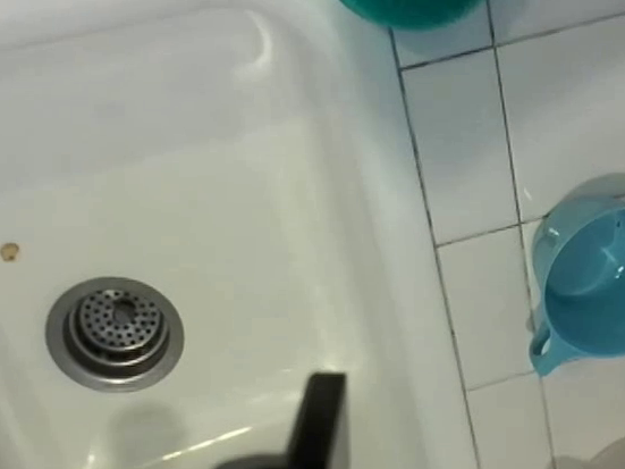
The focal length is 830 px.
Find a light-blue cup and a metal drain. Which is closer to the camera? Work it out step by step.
Light-blue cup: at (614, 250), depth: about 54.1 cm
Metal drain: at (115, 324), depth: about 71.4 cm
Comparison: 54.1 < 71.4
Answer: light-blue cup
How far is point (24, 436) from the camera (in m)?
0.730
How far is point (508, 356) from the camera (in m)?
0.572
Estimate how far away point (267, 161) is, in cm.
67.2
